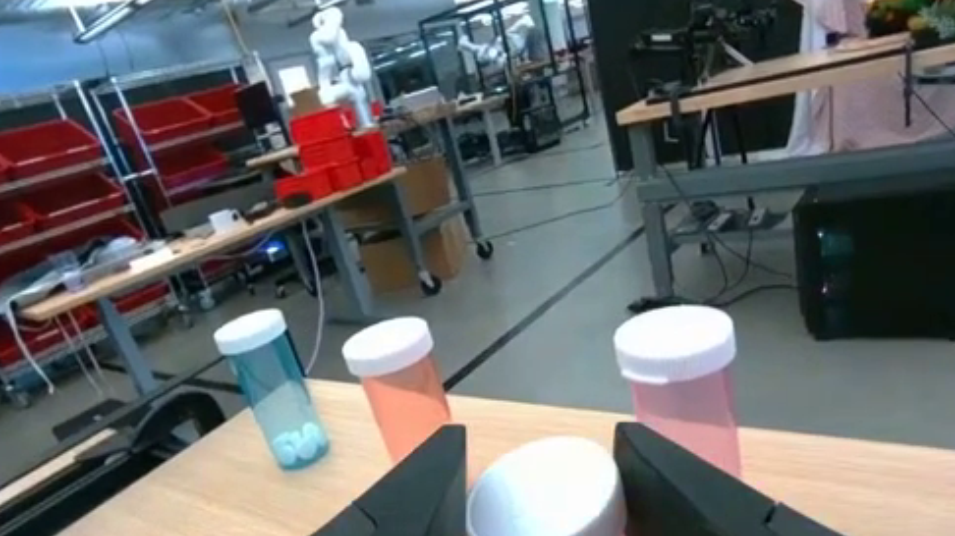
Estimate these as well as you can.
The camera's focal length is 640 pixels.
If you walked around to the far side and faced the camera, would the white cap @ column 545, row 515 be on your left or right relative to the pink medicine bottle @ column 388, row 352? left
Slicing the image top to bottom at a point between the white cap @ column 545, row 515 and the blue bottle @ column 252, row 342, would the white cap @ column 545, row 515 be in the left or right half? right
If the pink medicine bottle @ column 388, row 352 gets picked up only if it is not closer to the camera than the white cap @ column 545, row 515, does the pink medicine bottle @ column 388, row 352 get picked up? yes
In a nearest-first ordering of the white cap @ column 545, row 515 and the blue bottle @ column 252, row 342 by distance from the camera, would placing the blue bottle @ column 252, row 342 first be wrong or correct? wrong
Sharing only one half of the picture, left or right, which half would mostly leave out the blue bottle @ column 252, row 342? right
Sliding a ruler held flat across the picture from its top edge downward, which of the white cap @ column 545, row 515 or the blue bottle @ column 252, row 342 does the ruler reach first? the blue bottle
